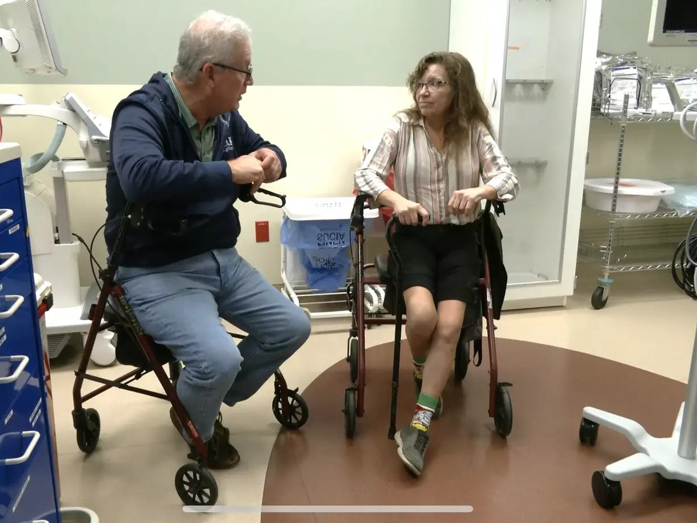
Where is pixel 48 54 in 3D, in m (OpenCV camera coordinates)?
(-1.16, -0.80, 2.34)

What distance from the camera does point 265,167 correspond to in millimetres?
1817

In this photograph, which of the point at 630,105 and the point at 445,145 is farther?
the point at 630,105

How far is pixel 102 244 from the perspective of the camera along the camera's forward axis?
125 inches

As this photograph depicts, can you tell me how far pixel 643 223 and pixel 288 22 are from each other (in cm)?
255

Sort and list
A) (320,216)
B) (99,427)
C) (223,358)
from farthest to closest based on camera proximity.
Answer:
(320,216) > (99,427) > (223,358)

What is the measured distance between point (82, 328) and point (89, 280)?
786 millimetres

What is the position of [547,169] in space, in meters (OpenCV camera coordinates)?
(1.08, -0.50, 3.41)

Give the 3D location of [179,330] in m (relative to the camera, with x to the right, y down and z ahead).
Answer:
(-0.46, 0.18, 1.65)

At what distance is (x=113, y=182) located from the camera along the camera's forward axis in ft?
5.71

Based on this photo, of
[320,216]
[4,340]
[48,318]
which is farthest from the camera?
[320,216]

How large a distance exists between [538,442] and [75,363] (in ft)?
6.25

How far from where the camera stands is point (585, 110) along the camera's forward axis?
3125mm

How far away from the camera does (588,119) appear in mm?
3147

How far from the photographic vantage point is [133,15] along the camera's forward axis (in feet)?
9.84

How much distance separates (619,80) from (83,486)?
3.06m

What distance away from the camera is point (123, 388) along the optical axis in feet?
6.27

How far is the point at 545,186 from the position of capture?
3.44 m

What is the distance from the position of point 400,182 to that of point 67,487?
1.46 meters

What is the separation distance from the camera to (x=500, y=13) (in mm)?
2931

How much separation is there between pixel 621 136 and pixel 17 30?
113 inches

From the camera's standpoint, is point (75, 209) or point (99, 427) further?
point (75, 209)

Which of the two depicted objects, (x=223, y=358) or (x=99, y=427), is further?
(x=99, y=427)
